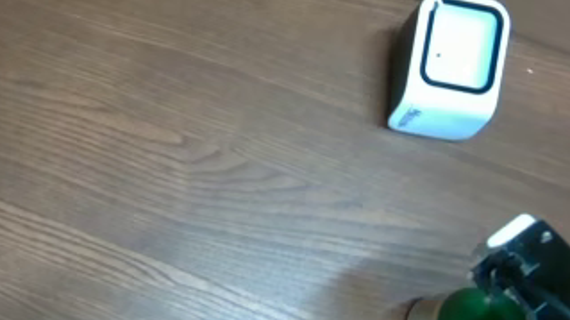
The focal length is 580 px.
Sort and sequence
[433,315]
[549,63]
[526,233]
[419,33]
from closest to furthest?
1. [526,233]
2. [433,315]
3. [419,33]
4. [549,63]

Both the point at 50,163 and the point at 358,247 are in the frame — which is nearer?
the point at 50,163

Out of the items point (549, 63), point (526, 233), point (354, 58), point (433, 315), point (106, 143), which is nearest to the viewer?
point (526, 233)

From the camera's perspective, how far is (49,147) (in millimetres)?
524

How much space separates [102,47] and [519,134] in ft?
1.466

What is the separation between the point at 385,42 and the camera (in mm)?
657

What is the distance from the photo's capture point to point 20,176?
0.508 metres

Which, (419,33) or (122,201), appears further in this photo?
(419,33)

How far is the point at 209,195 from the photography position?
550 millimetres

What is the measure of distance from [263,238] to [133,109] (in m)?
0.178

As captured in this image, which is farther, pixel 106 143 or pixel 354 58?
pixel 354 58

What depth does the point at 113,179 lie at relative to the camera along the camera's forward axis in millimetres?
530

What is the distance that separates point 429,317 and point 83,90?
0.378 metres

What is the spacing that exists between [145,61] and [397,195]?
0.286 metres

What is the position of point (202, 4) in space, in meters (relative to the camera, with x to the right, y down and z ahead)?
(-0.089, -0.166, 0.617)

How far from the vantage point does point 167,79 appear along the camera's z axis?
577mm

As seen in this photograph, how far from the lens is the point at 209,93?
584 mm

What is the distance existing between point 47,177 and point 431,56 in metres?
0.380

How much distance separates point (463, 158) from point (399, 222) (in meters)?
0.104

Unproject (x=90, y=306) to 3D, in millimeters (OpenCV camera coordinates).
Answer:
(-171, 129, 489)

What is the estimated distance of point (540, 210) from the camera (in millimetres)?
634

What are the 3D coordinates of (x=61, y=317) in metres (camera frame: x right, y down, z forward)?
(-0.194, 0.137, 0.480)

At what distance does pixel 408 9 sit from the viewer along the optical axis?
67.8cm
